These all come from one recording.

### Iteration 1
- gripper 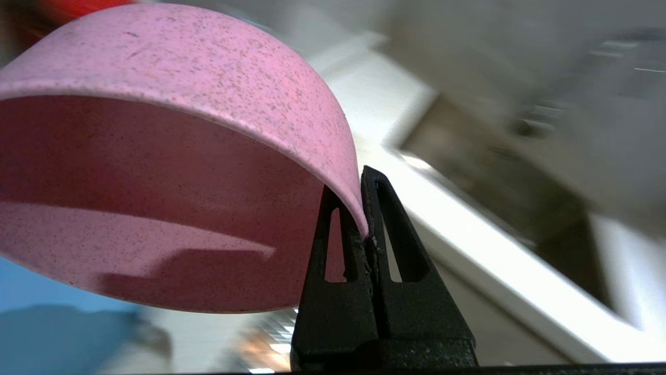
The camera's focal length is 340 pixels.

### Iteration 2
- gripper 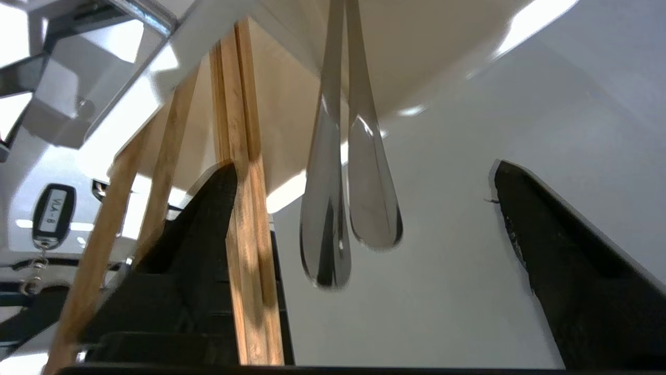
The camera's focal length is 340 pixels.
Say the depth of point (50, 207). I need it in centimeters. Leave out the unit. 32.9
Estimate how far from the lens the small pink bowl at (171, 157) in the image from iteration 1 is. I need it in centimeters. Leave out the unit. 17.2
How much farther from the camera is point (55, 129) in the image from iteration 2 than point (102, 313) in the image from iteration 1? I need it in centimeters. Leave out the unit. 23.5
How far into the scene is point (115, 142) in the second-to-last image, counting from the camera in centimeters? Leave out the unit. 15.5
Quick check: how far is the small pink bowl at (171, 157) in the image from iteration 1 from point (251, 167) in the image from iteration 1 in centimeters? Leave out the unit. 3.9
